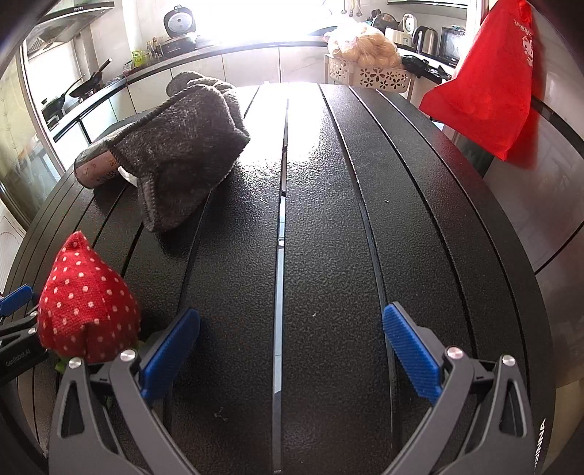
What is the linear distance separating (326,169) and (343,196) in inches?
1.46

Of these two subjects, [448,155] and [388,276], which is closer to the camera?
[388,276]

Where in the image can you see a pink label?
(97, 168)

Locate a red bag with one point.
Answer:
[489,84]

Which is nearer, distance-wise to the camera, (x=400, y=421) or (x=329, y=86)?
(x=400, y=421)

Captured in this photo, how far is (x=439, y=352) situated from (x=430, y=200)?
0.470ft

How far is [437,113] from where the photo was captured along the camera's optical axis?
48.6cm

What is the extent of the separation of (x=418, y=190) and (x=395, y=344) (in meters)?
0.140

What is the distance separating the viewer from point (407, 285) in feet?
0.404

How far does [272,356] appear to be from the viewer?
10.3 centimetres

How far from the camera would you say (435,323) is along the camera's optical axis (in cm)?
10.7

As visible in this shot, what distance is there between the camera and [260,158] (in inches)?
8.04

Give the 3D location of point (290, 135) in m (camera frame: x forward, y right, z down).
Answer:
(0.231, -0.002, -0.120)

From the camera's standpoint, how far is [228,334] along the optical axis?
11.0cm

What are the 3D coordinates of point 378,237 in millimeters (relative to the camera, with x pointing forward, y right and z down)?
(144, 58, -4)

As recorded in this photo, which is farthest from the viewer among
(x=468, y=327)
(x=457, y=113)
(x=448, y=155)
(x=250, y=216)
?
(x=457, y=113)

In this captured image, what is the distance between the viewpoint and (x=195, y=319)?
0.109 metres

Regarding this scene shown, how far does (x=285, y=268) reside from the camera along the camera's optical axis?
13.2cm

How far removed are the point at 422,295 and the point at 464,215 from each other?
0.101 meters

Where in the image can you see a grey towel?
(186, 145)
